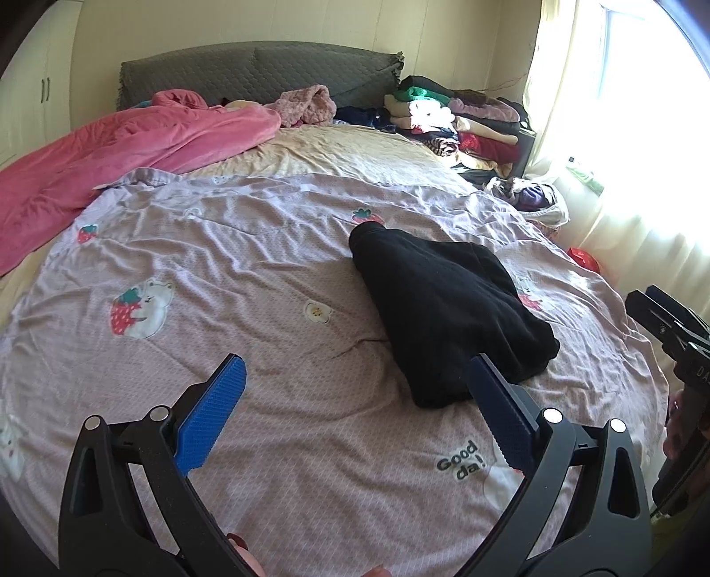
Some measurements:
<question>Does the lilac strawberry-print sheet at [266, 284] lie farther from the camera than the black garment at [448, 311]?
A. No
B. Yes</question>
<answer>B</answer>
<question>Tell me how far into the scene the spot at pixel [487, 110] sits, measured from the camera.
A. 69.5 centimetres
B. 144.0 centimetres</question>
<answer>B</answer>
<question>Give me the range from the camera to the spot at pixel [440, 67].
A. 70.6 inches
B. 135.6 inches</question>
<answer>A</answer>
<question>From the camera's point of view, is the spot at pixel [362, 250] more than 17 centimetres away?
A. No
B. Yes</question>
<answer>B</answer>
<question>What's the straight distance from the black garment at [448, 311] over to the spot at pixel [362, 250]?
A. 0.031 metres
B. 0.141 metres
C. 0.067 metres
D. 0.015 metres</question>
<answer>B</answer>
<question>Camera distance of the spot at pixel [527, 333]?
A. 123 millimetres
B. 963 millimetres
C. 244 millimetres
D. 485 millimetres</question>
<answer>C</answer>
